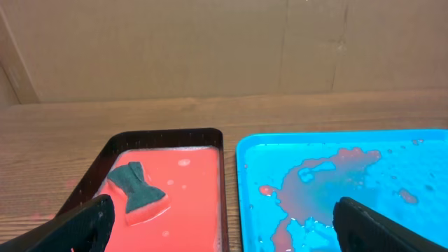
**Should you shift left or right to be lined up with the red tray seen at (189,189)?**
Left.

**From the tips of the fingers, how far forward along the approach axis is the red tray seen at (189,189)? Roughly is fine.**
18 centimeters.

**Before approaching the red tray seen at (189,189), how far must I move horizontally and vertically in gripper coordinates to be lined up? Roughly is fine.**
5 centimeters left / 15 centimeters down.

